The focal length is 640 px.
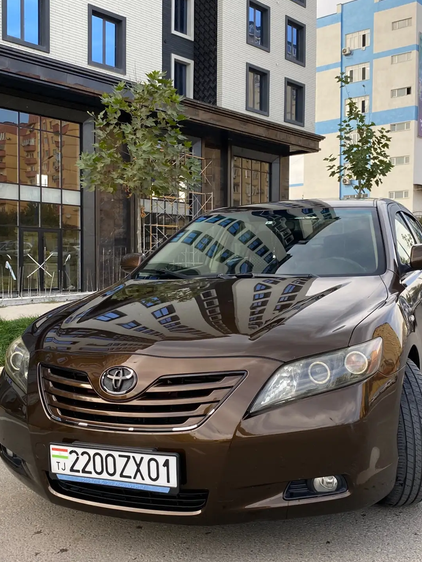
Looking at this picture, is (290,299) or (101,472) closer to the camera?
(101,472)

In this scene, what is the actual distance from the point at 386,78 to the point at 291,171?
41.7 ft

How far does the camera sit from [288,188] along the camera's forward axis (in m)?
25.7

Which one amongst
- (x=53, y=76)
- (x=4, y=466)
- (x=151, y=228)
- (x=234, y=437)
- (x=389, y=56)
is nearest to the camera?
(x=234, y=437)

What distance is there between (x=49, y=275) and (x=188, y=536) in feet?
55.9

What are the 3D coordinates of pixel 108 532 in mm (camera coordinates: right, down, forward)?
(-431, 1057, 2728)

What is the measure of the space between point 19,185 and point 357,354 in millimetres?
16967

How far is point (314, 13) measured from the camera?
1065 inches

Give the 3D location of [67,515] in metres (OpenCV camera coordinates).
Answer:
(-0.64, 1.05, 2.92)

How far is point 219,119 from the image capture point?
22113mm

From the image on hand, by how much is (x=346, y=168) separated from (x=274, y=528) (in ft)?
50.4

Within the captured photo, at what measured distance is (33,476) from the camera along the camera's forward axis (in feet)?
8.33

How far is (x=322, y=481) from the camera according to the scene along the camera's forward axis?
2.29 meters

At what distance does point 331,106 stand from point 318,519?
178 ft

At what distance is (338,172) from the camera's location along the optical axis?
55.0 ft

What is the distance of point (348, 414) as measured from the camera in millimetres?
2243

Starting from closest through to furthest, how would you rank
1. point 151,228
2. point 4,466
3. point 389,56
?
point 4,466 < point 151,228 < point 389,56

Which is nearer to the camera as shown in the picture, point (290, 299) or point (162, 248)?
point (290, 299)

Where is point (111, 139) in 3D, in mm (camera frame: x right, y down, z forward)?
(-1951, -2791, 12807)

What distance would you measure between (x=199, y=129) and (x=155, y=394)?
830 inches

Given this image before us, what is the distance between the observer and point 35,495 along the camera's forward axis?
317cm

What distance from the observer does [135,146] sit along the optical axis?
38.5 feet

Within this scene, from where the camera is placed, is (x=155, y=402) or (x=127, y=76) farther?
(x=127, y=76)
